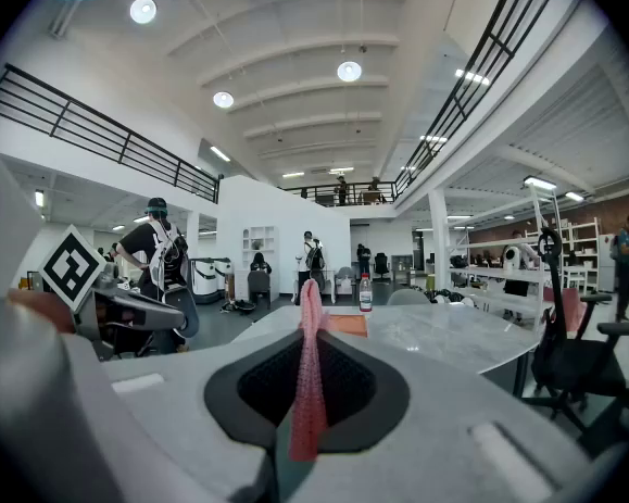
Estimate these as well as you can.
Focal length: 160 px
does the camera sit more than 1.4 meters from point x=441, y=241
yes
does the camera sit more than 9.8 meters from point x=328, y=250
no
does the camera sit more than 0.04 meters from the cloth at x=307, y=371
yes
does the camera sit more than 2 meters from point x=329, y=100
yes
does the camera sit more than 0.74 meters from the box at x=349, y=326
no
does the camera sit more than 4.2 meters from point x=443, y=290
no
